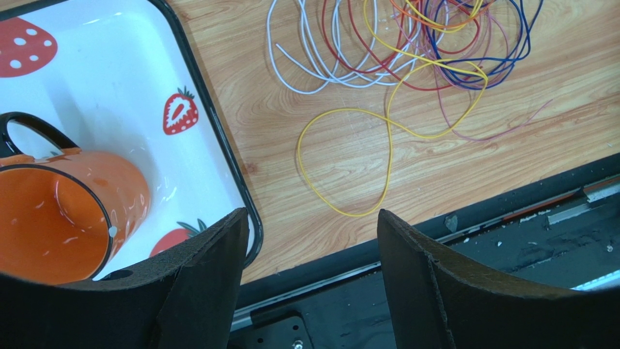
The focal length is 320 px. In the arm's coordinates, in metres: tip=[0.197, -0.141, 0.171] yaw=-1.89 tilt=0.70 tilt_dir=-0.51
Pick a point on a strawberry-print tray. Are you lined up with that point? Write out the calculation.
Strawberry-print tray: at (100, 73)
Where the gripper would land, going straight down: (288, 164)
Error right in the image: about -0.160 m
Error up in the image: about 0.082 m
Image right, in the arm's axes = (cos(yaw), sin(yaw)) = (cos(-1.89), sin(-1.89)) = (-0.314, -0.949)
Image up, in the arm's axes = (-sin(yaw), cos(yaw)) = (0.949, -0.314)
Move = error right * image right + error up * image up = -0.160 * (-0.314, -0.949) + 0.082 * (0.949, -0.314) = (0.128, 0.126) m
Goal = tip + move = (0.197, -0.141) + (0.128, 0.126) = (0.325, -0.015) m
Length of the move = sqrt(0.128^2 + 0.126^2) = 0.180 m
Lined up (within 0.02 m)? 0.180 >= 0.02, so no
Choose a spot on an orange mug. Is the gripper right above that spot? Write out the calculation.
Orange mug: at (76, 197)
Where the gripper would land, going straight down: (288, 164)
Error right in the image: about -0.189 m
Error up in the image: about -0.024 m
Image right, in the arm's axes = (cos(yaw), sin(yaw)) = (cos(-1.89), sin(-1.89)) = (-0.314, -0.949)
Image up, in the arm's axes = (-sin(yaw), cos(yaw)) = (0.949, -0.314)
Move = error right * image right + error up * image up = -0.189 * (-0.314, -0.949) + (-0.024) * (0.949, -0.314) = (0.037, 0.187) m
Goal = tip + move = (0.197, -0.141) + (0.037, 0.187) = (0.234, 0.046) m
Length of the move = sqrt(0.037^2 + 0.187^2) = 0.191 m
Lined up (within 0.02 m)? 0.191 >= 0.02, so no
